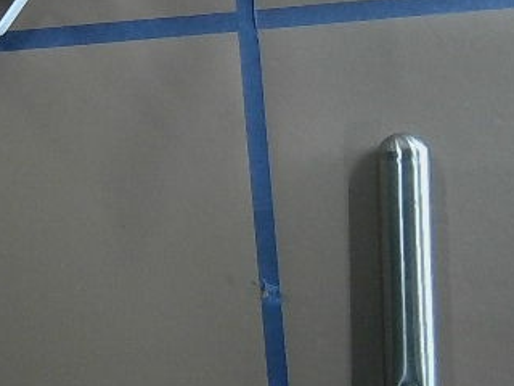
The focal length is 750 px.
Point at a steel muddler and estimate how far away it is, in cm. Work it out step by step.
Position in the image: (410, 328)
Opposite edges: (385, 328), (435, 327)
Size in the image = √((435 - 385)² + (328 - 327)²) = 50 px
True size ≈ 2.2 cm
Depth = focal length × true size / size in the image = 750 × 2.2 / 50 = 33.0 cm
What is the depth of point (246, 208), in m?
0.366
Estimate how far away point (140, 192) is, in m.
0.365
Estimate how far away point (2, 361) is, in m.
0.365
